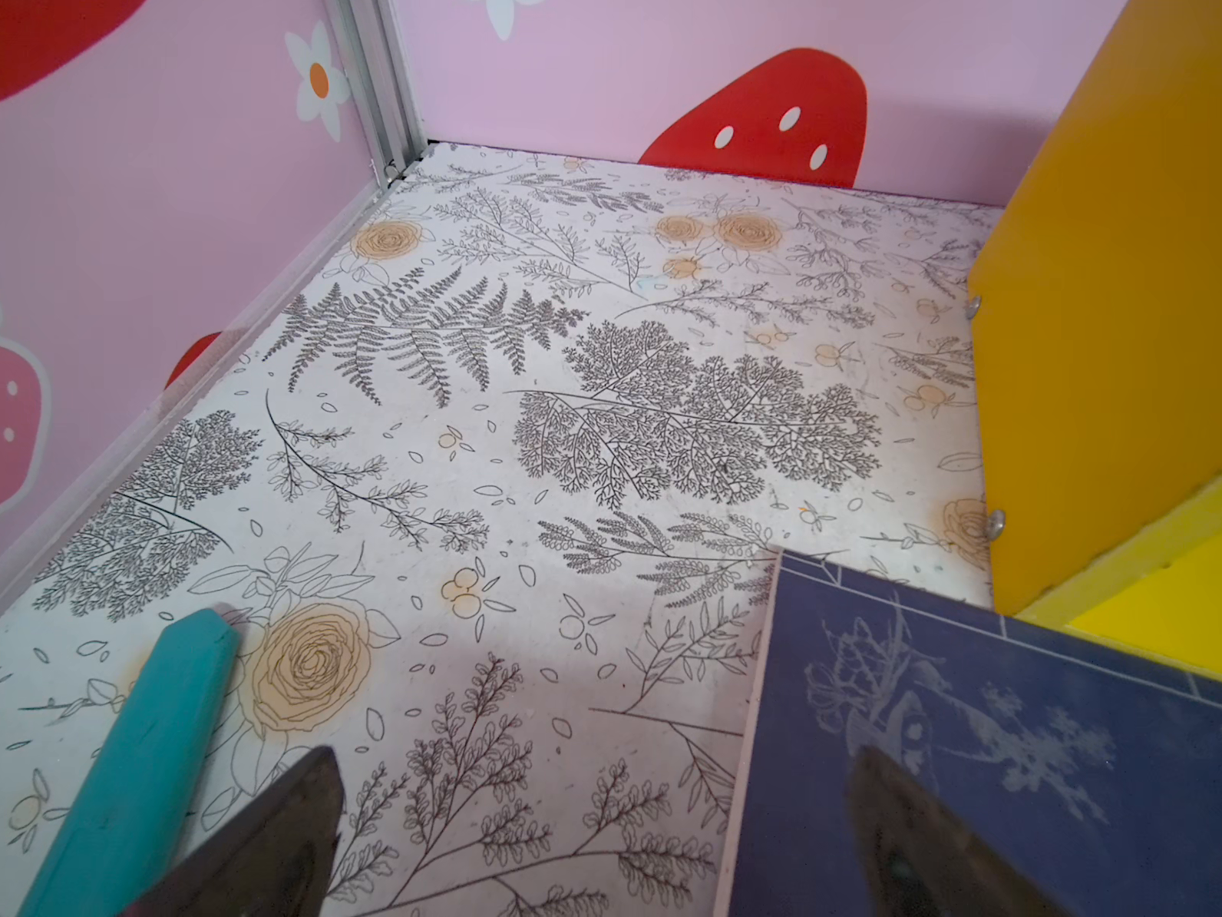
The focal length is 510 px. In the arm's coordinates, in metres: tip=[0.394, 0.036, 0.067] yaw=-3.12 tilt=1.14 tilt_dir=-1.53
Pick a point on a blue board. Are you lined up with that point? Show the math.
Blue board: at (1159, 790)
Going straight down, the gripper lands at: (601, 826)
Offset right in the picture ≈ 0.145 m
Offset up in the picture ≈ 0.005 m
Picture right, in the arm's axes = (cos(yaw), sin(yaw)) = (cos(-3.12), sin(-3.12)) = (-1.000, -0.022)
Picture up, in the arm's axes = (-sin(yaw), cos(yaw)) = (0.022, -1.000)
Move = offset right × picture right + offset up × picture up = 0.145 × (-1.000, -0.022) + 0.005 × (0.022, -1.000) = (-0.145, -0.008) m
Goal = tip + move = (0.394, 0.036) + (-0.145, -0.008) = (0.249, 0.028) m
Distance to move = √((-0.145)² + (-0.008)²) = 0.145 m
Lined up (within 0.02 m)? 0.145 ≥ 0.02, so no
